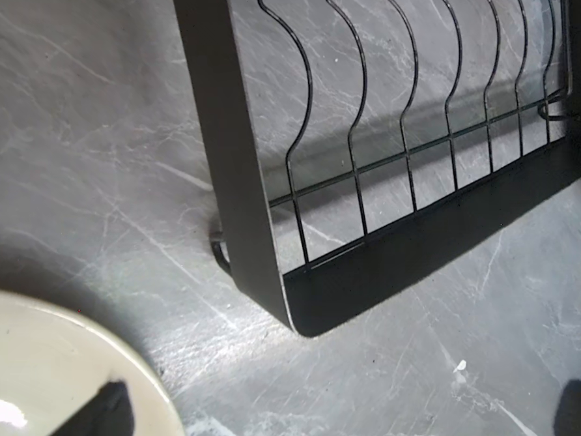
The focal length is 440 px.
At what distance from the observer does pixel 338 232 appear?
24.5cm

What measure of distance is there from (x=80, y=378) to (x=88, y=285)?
35mm

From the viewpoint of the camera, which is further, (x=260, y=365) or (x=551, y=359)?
(x=551, y=359)

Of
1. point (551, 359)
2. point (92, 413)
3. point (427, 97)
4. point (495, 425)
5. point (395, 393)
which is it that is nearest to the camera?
point (92, 413)

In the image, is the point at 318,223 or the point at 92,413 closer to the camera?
the point at 92,413

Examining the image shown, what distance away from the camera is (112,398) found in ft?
0.31

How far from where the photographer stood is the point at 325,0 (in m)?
0.21

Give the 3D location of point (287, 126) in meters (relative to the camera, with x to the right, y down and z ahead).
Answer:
(-0.001, -0.043, 0.217)

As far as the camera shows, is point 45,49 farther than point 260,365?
No

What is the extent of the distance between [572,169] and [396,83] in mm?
125

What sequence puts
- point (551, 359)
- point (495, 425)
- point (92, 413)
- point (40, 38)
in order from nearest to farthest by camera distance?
point (92, 413)
point (40, 38)
point (495, 425)
point (551, 359)

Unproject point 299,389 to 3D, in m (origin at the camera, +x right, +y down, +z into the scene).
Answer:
(0.007, 0.086, 0.254)

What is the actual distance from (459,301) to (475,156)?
98 millimetres

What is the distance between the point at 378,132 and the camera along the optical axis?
0.24 meters

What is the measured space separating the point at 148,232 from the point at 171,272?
20 mm

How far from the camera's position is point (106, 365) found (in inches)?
7.65

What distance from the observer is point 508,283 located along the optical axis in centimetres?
33.6

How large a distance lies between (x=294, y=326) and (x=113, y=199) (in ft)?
0.30

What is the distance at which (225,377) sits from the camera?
23.1 cm

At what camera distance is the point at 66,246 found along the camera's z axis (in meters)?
0.19

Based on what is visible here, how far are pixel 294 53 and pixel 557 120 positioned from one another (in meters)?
0.23

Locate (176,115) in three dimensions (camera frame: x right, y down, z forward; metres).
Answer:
(-0.048, -0.042, 0.195)

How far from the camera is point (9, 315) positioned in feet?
0.56
